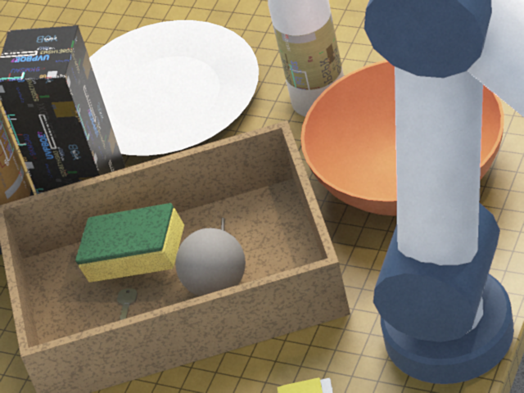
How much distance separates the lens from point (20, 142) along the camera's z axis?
1816mm

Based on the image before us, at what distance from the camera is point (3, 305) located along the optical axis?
1828mm

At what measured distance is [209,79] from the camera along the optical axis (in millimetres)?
1997

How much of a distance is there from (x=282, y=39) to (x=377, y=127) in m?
0.13

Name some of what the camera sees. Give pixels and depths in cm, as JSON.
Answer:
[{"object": "ball", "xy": [210, 261], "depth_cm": 173.4}, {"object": "box", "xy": [56, 107], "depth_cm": 177.6}]

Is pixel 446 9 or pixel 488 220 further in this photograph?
pixel 488 220

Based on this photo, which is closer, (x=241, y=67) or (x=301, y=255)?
(x=301, y=255)

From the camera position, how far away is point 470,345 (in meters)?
1.64

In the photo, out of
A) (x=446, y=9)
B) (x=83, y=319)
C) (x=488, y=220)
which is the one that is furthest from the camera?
(x=83, y=319)

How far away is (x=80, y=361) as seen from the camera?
1.70 metres

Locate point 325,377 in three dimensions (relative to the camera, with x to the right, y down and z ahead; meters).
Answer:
(0.058, 0.165, 1.693)

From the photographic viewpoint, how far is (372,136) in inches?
74.18

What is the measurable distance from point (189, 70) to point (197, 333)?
40.3 cm

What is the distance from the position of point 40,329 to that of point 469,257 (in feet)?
1.47

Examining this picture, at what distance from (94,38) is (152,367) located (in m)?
0.50

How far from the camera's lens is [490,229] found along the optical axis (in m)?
1.63

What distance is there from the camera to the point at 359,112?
1.89 meters

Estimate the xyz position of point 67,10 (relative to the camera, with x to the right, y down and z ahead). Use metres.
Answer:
(-0.223, -0.214, 2.130)
